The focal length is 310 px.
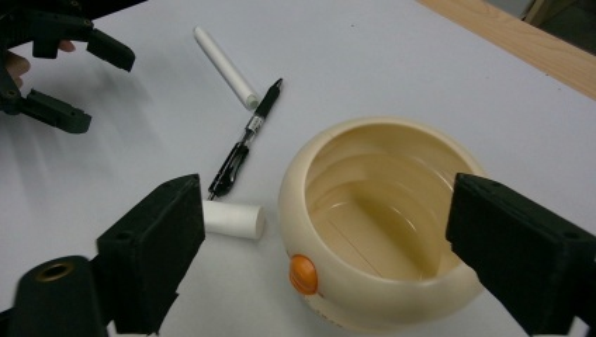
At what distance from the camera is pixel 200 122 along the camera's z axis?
0.963 ft

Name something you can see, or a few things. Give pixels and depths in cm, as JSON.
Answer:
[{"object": "black pen", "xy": [246, 141], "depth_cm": 26.9}, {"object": "cream bowl", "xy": [373, 225], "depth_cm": 23.0}]

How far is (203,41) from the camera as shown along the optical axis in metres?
0.345

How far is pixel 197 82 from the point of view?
0.324m

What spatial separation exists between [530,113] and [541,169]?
62mm

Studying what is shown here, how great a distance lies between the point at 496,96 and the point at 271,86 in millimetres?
217

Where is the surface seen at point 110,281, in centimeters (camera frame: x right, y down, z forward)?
(-3.9, 2.4, 6.4)

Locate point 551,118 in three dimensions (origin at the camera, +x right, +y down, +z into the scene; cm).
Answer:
(23.0, -4.5, 27.4)

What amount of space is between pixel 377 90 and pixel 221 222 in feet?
0.646

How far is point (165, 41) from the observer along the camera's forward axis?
0.365 metres

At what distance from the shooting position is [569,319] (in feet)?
0.212

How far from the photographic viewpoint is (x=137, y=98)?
1.039 ft

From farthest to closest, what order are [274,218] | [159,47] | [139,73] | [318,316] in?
[159,47] → [139,73] → [274,218] → [318,316]

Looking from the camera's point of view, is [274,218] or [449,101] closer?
[274,218]

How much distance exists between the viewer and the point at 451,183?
0.159m

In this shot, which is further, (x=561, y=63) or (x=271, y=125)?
(x=561, y=63)

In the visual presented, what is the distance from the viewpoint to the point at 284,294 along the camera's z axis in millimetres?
208

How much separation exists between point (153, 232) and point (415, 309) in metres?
0.097
